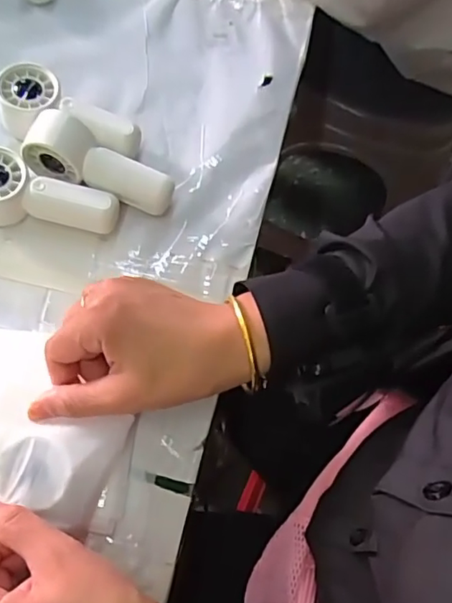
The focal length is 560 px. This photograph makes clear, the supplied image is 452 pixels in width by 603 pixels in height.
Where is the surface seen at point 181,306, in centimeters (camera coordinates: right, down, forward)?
(-2.7, 0.4, 32.9)

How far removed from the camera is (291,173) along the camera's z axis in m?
1.273

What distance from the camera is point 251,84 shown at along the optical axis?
481 millimetres

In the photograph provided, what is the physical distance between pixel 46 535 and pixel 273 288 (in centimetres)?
19.0

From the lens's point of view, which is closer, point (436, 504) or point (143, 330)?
point (436, 504)

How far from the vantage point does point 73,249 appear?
0.408m

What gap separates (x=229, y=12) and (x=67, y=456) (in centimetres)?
40.1

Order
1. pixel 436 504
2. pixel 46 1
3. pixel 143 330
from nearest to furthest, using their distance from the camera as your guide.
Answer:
pixel 436 504, pixel 143 330, pixel 46 1

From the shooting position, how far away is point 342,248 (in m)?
0.350

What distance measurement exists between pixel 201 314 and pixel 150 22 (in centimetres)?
29.7

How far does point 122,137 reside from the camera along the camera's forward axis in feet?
1.373

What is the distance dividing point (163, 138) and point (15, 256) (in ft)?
0.493

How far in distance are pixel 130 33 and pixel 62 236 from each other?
7.83 inches

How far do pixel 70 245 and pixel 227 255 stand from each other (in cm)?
11.6

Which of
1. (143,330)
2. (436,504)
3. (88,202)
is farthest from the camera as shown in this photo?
(88,202)

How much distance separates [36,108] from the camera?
0.413 m

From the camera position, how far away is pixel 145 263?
0.409m

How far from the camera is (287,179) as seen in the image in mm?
1274

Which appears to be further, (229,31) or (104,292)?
(229,31)

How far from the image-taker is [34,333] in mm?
377

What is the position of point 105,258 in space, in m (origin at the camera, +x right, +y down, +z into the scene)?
(-0.090, -0.031, 0.409)

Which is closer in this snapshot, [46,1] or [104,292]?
[104,292]

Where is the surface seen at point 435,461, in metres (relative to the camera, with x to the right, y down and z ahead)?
(0.087, 0.068, 0.237)
